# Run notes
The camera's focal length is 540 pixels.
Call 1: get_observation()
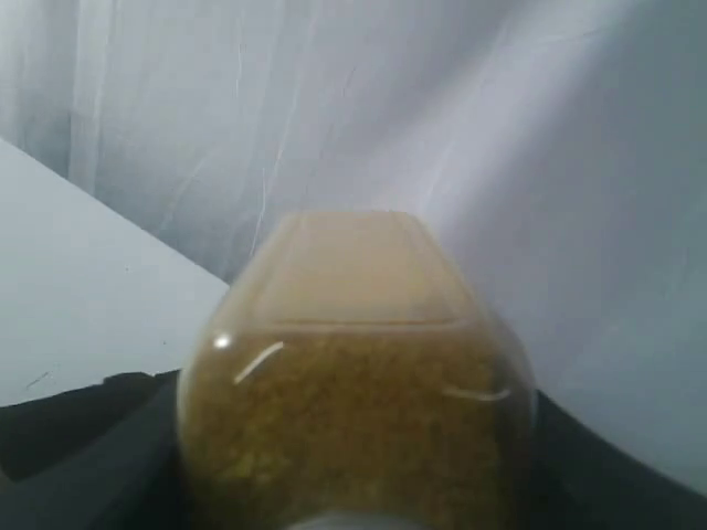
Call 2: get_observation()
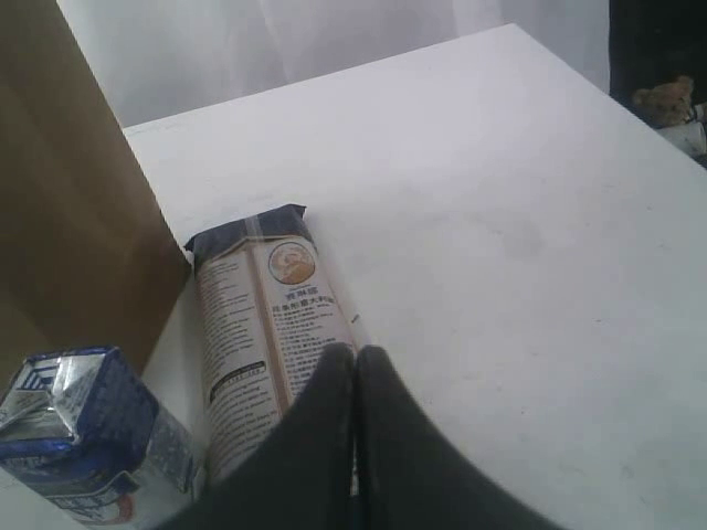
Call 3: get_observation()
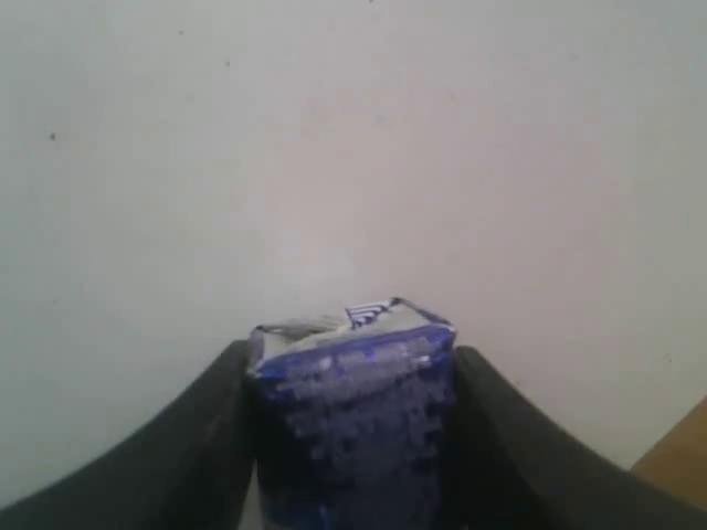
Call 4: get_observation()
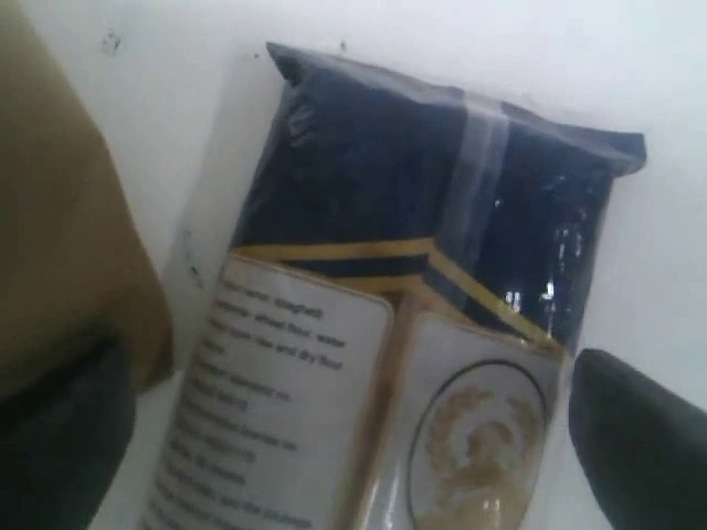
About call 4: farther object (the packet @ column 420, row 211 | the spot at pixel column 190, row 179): the spot at pixel column 190, row 179
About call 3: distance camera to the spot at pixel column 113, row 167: 0.14 m
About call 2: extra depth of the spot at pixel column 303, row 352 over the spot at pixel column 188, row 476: 0.04 m
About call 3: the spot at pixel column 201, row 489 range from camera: 0.07 m
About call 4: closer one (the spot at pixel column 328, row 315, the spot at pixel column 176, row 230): the spot at pixel column 328, row 315
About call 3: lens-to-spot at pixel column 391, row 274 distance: 0.16 m
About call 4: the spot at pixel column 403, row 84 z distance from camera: 0.13 m
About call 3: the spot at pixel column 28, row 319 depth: 0.14 m
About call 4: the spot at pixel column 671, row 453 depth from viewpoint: 0.09 m
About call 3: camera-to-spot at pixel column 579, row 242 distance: 0.17 m
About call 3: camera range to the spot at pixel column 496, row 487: 0.07 m
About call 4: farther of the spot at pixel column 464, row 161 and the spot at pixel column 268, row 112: the spot at pixel column 268, row 112
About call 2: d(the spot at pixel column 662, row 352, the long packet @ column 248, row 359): 0.22 m
